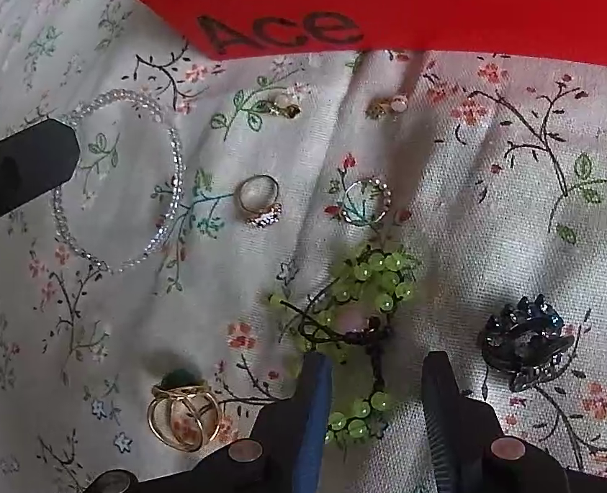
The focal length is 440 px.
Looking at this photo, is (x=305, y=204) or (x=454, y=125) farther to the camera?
(x=305, y=204)

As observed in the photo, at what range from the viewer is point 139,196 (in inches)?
7.59

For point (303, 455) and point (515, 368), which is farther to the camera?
point (515, 368)

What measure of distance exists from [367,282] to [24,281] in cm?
19.3

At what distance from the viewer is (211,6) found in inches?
5.89

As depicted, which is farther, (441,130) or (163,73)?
(163,73)

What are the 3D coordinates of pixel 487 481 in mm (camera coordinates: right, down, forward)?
(32, 43, 67)

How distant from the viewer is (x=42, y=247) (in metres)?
0.212

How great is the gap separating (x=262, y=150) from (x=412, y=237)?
7.0cm

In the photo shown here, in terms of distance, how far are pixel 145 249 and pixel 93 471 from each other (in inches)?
4.10

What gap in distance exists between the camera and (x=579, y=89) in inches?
4.74

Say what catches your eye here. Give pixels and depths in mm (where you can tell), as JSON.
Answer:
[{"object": "green bead bracelet", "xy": [366, 300]}, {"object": "red box", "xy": [429, 6], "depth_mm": 122}]

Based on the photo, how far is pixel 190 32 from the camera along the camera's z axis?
0.172m

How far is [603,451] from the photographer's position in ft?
0.309

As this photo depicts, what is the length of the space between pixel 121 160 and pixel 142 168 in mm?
17

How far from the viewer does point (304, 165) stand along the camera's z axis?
0.163 meters

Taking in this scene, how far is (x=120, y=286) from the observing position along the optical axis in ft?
0.607

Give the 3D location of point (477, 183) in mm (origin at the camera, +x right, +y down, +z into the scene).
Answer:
(53, -20, 127)
